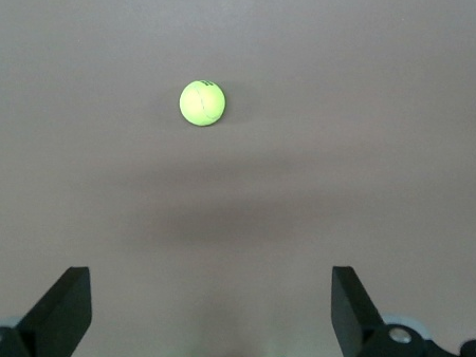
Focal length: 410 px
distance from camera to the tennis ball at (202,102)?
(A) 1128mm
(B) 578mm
(B) 578mm
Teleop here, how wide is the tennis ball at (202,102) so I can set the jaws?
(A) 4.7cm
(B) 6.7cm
(B) 6.7cm
